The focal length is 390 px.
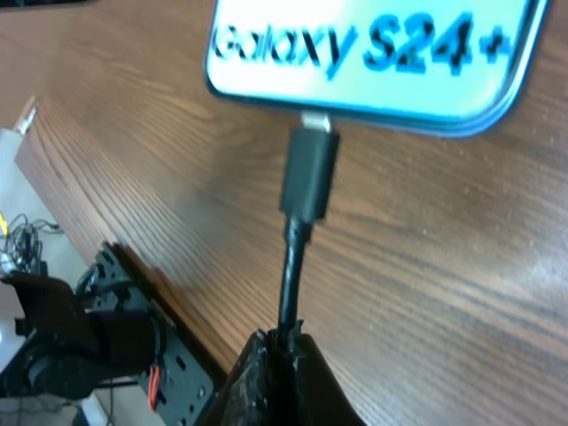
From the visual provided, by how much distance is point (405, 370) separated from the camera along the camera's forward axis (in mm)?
274

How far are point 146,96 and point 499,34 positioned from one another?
531mm

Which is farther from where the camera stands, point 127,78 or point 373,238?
point 127,78

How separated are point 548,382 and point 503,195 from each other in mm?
119

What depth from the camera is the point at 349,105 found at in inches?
2.91

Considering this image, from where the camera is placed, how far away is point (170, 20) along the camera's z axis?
526 mm

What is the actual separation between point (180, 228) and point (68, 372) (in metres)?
0.186

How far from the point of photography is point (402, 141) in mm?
307

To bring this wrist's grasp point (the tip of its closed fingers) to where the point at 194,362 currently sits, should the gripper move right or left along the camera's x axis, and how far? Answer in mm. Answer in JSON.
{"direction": "left", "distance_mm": 83}

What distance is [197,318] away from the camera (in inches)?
15.63

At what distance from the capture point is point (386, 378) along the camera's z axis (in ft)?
0.921

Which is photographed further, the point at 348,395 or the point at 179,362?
the point at 179,362

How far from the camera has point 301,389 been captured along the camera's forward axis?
2.56 inches

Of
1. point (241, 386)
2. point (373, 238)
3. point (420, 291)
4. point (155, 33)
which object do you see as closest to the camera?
point (241, 386)

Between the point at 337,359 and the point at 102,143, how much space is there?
46.0cm

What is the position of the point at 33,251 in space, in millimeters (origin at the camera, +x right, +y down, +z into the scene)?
(-1725, 265, 2664)

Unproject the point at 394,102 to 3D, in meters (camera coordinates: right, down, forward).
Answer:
(0.020, -0.020, 0.068)

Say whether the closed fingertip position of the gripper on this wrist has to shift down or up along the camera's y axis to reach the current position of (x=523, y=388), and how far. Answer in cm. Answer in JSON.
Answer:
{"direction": "down", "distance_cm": 7.4}

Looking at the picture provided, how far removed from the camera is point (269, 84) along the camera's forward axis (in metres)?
0.085

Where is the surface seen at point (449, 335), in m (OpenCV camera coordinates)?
(0.114, 0.085, 0.262)

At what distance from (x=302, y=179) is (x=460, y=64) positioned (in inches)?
1.50

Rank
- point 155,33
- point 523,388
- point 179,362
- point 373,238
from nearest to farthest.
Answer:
point 523,388 → point 373,238 → point 179,362 → point 155,33

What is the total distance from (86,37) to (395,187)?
626 mm

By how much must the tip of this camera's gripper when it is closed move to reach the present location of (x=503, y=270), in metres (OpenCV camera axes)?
(0.144, 0.004, 0.156)

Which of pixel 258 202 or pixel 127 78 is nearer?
pixel 258 202

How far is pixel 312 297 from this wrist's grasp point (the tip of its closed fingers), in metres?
0.236

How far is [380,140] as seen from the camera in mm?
319
